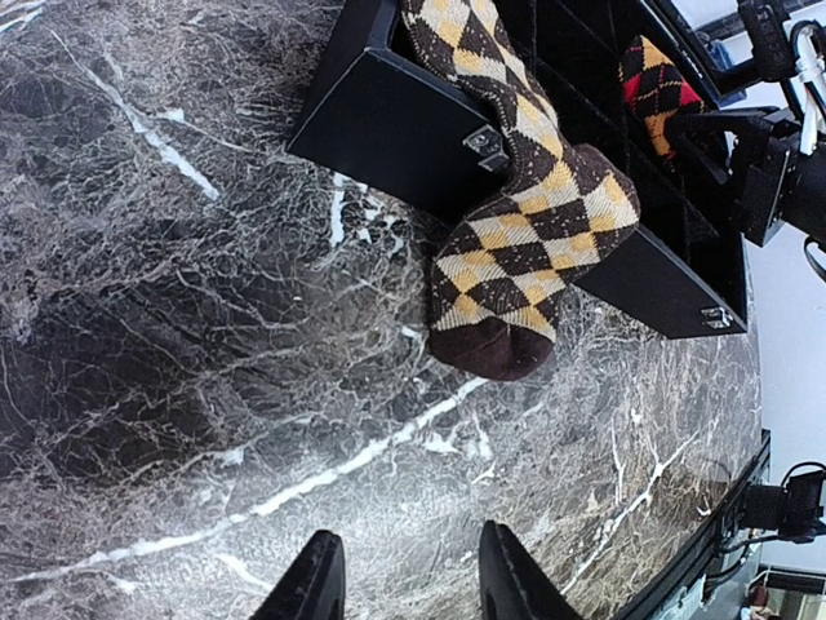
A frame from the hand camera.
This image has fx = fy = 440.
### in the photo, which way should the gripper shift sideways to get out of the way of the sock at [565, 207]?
left

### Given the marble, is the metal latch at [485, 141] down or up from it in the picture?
up

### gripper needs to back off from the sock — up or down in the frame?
down

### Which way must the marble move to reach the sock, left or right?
right

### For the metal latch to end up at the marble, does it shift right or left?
left

